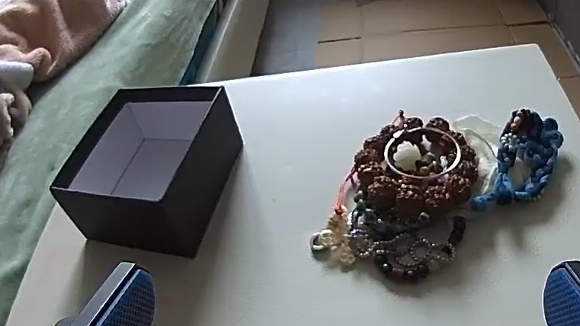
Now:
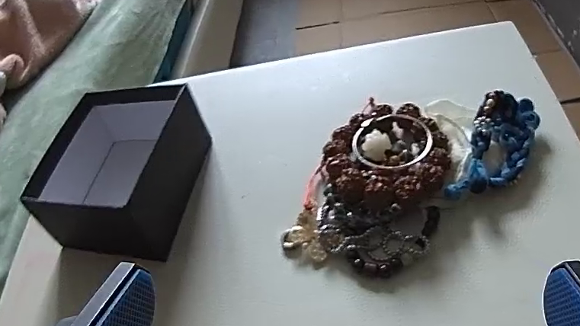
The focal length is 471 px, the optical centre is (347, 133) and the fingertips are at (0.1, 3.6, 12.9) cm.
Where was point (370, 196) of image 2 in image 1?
[400, 204]
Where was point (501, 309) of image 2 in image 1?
[520, 318]
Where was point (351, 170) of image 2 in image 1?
[383, 178]
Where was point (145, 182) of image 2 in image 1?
[179, 179]
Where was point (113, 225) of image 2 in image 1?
[145, 218]
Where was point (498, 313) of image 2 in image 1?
[517, 321]
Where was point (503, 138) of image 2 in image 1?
[528, 154]
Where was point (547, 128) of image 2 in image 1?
[570, 147]
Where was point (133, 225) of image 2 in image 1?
[165, 220]
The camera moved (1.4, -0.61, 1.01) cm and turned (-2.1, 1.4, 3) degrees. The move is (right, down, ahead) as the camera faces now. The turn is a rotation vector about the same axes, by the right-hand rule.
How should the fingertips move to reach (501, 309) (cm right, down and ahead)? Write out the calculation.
Match in image 1: (520, 318)
Lens distortion: too large to triangulate
Depth ≈ 23.1 cm
Right of the camera ≈ 8.3 cm
Down from the camera ≈ 9.5 cm
Offset = (right, down, depth) − fingertips = (8.3, 9.5, 23.1) − (0.1, 3.6, 12.9) = (8.2, 5.9, 10.2) cm
Would closing now pinch that exact spot? no
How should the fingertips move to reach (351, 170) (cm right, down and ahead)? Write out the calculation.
Match in image 1: (383, 178)
Lens distortion: small
With the camera's turn undone = (383, 178) rotated by (2.1, -1.4, -3) degrees = (373, 159)
Parallax in x = 373 − 351 = 22 px
Pixels from centre = 373 − 347 = 26 px
Depth = (focal length × move right − pixels from centre × move ahead) / parallax = (471 × 1.4 − 26 × 1.01) / 22 = (659.4 − 26.26) / 22 = 633.14 / 22 = 28.8 cm
Right of the camera = (x − centre x) × depth / focal length = (351 − 347) × 28.8 / 471 = 0.2 cm
Down from the camera = (y − centre y) × depth / focal length = (170 − 133) × 28.8 / 471 = 2.3 cm
Offset = (right, down, depth) − fingertips = (0.2, 2.3, 28.8) − (0.1, 3.6, 12.9) = (0.1, -1.3, 15.9) cm
Would closing now pinch that exact spot? no
